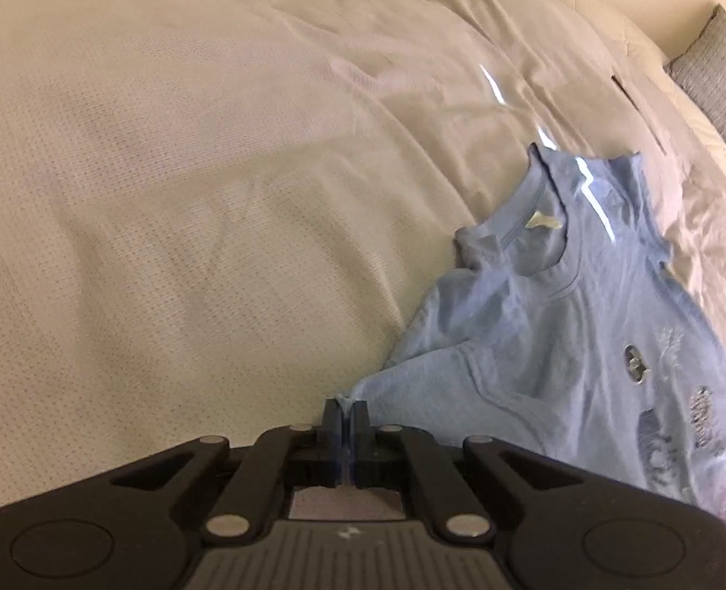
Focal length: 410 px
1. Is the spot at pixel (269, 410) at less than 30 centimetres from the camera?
yes
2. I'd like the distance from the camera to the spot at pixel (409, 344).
about 19.2 centimetres
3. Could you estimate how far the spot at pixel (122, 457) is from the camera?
about 12.2 centimetres
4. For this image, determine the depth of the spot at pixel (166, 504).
about 6.1 centimetres
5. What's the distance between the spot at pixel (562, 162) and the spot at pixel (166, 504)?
about 43.7 centimetres
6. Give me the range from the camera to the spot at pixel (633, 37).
about 86.3 centimetres
